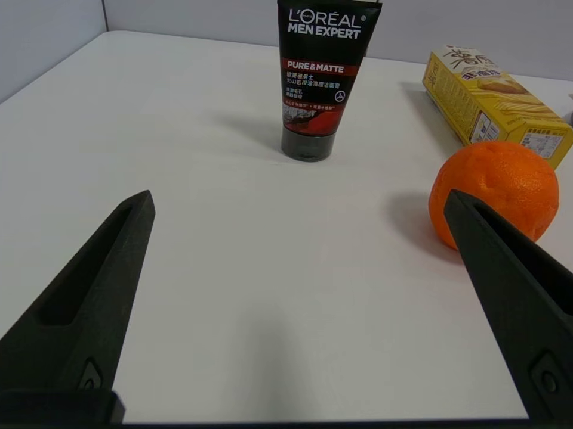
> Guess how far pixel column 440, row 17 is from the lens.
about 56.8 centimetres
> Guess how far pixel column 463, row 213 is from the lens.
about 11.5 centimetres
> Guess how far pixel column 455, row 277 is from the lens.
about 25.9 centimetres
